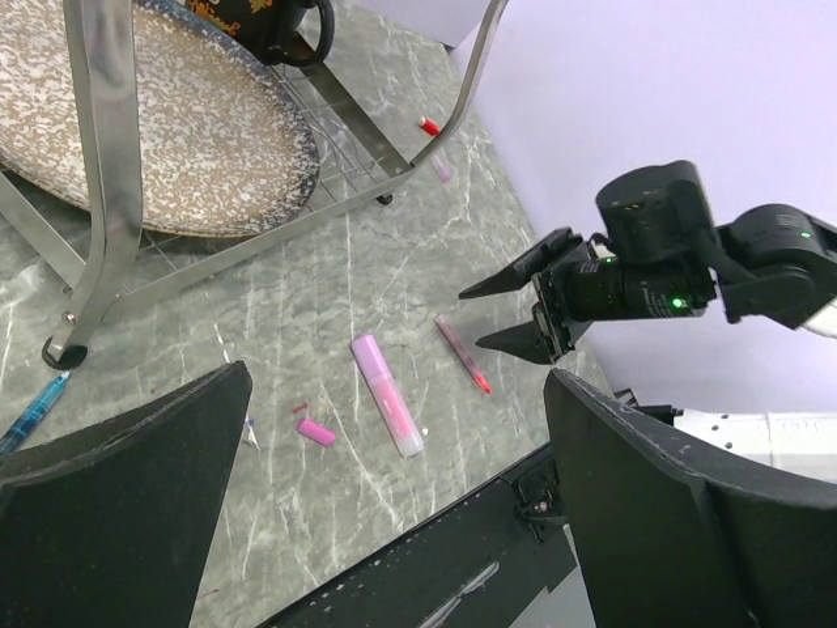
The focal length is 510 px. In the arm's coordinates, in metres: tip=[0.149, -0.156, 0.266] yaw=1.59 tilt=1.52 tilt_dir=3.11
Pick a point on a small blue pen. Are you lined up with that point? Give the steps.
Small blue pen: at (35, 411)
Where the gripper would land, going straight down: (124, 525)
Gap right in the image ≈ -0.067 m
Gap up in the image ≈ 0.052 m
Image right, in the arm's axes = (cos(yaw), sin(yaw)) = (cos(1.59), sin(1.59)) = (-0.019, 1.000)
Image up, in the arm's axes = (-sin(yaw), cos(yaw)) = (-1.000, -0.019)
Move = gap right × image right + gap up × image up = -0.067 × (-0.019, 1.000) + 0.052 × (-1.000, -0.019) = (-0.051, -0.068) m
Target = tip + move = (0.149, -0.156) + (-0.051, -0.068) = (0.098, -0.224) m
Length of the move = √((-0.051)² + (-0.068)²) = 0.085 m
Lined up (within 0.02 m)? 0.085 ≥ 0.02, so no
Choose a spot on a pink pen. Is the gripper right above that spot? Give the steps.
Pink pen: at (385, 391)
Where the gripper would land, going straight down: (124, 525)
Gap right in the image ≈ 0.176 m
Gap up in the image ≈ 0.143 m
Image right, in the arm's axes = (cos(yaw), sin(yaw)) = (cos(1.59), sin(1.59)) = (-0.019, 1.000)
Image up, in the arm's axes = (-sin(yaw), cos(yaw)) = (-1.000, -0.019)
Move = gap right × image right + gap up × image up = 0.176 × (-0.019, 1.000) + 0.143 × (-1.000, -0.019) = (-0.146, 0.173) m
Target = tip + move = (0.149, -0.156) + (-0.146, 0.173) = (0.003, 0.017) m
Length of the move = √((-0.146)² + 0.173²) = 0.226 m
Lined up (within 0.02 m)? 0.226 ≥ 0.02, so no
